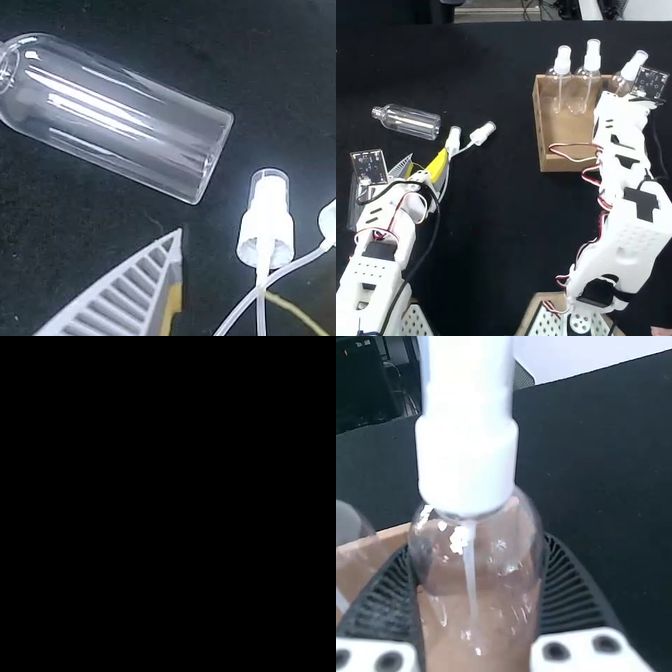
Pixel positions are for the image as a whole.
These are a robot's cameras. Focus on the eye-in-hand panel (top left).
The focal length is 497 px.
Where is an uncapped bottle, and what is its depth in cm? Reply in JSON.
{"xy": [105, 115], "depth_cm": 20.5}
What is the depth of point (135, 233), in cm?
21.0
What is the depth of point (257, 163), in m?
0.26
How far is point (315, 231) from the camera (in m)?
0.24
